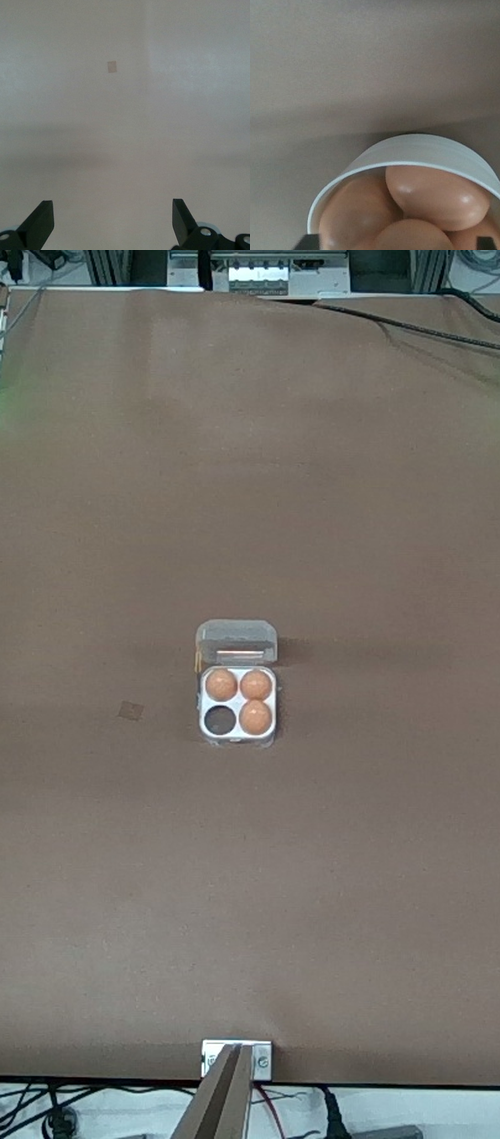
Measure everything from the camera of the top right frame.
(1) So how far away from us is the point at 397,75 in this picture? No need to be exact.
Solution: 18 centimeters
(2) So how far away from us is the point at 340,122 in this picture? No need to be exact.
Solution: 20 centimeters
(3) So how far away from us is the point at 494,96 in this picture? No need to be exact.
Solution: 17 centimeters
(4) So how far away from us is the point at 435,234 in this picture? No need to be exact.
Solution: 16 centimeters
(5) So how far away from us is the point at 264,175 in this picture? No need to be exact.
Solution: 24 centimeters
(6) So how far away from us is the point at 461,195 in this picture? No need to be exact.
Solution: 16 centimeters
